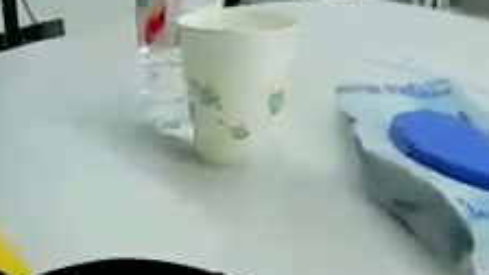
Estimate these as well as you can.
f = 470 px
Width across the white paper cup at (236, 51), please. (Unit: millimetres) 55 mm
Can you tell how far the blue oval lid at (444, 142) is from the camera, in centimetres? 26.1 cm
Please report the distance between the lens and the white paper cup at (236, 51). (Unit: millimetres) 233 mm
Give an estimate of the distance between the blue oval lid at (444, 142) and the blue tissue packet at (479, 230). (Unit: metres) 0.097 m
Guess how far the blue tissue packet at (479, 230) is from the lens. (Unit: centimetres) 17.6 cm
